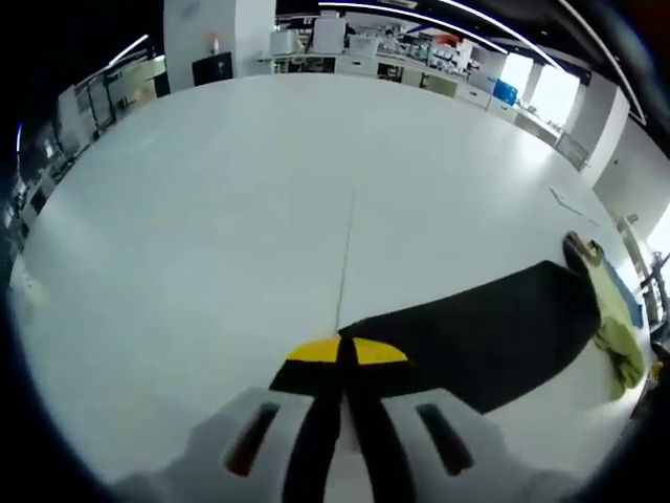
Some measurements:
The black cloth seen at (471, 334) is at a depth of 144 mm.
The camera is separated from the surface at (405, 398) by 61 mm.
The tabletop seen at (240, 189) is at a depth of 214 mm.
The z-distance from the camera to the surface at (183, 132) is 321 mm.
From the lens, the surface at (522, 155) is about 409 mm away.
